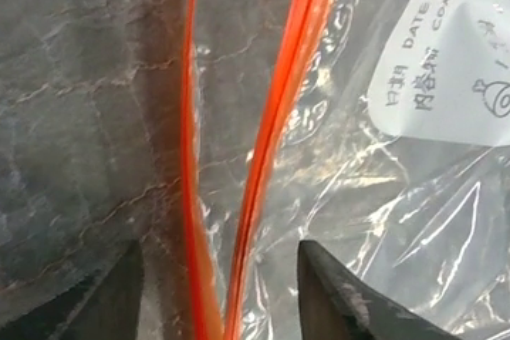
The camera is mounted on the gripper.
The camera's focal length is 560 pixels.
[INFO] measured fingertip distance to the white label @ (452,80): 3 inches
